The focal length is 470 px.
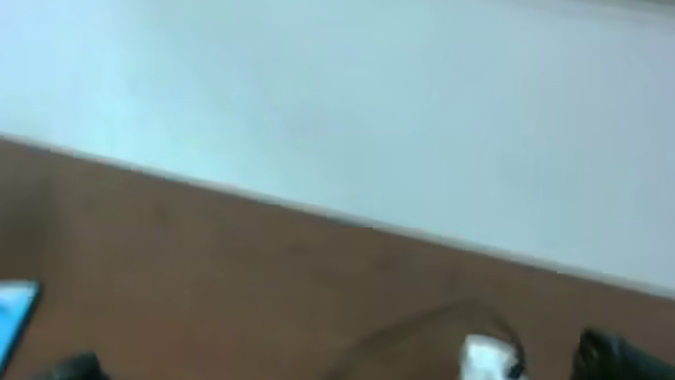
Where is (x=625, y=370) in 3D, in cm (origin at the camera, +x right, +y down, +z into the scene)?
(4.8, 3.0, 7.8)

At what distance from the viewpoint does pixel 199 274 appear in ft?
1.928

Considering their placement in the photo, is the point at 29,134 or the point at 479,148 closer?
the point at 479,148

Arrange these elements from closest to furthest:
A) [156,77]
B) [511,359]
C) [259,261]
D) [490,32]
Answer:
[511,359] < [490,32] < [259,261] < [156,77]

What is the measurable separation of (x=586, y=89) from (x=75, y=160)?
761 millimetres

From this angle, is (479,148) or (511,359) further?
(479,148)

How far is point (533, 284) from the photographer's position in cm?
66.6

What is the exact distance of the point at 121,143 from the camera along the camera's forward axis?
0.746m

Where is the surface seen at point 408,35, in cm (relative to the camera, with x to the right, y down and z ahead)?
(8.6, -19.0, 58.4)

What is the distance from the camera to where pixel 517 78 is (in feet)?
1.920

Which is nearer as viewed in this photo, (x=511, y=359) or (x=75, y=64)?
(x=511, y=359)

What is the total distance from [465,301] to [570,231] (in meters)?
0.195

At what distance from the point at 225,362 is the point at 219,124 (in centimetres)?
35.4

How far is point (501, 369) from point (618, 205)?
1.046 ft

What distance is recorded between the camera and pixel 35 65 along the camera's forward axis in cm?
70.6

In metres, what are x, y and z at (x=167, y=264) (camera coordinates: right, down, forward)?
(-0.220, 0.096, 0.594)

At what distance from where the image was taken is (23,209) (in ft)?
2.107

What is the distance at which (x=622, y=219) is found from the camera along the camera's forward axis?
64.9 centimetres

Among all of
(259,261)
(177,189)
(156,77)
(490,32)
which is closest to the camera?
(490,32)

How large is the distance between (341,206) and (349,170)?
0.065 metres

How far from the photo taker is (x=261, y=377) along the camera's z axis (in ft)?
1.565

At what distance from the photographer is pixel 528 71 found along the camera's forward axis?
578 millimetres

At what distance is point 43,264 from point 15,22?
0.373 metres
